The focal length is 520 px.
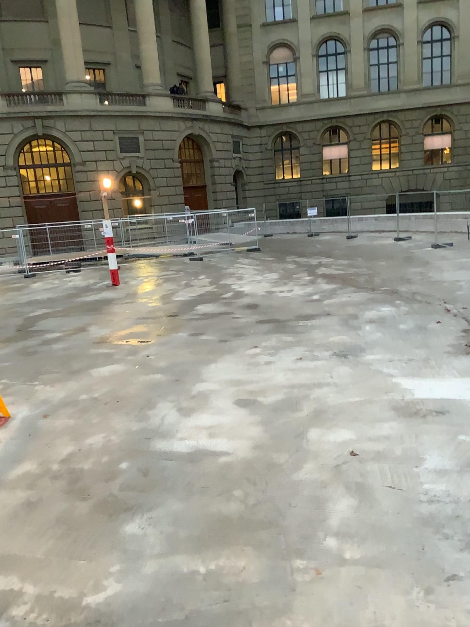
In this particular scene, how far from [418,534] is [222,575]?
1252 millimetres

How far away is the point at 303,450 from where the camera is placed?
435cm

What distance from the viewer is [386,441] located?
14.3ft

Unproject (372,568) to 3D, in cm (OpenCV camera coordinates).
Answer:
(80, 152, 302)

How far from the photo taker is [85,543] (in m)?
3.47

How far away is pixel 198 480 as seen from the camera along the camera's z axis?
13.4 feet

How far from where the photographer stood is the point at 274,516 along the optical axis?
3576 millimetres

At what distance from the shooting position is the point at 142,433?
491 cm

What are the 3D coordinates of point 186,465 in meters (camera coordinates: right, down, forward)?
(-0.40, 1.31, 4.30)

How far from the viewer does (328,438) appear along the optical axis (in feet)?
14.8

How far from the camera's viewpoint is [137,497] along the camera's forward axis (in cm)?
394

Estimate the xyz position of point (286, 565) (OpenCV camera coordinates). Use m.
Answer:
(0.32, 1.56, 3.12)

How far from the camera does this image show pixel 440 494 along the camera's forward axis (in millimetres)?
3623

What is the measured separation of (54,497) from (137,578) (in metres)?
1.23
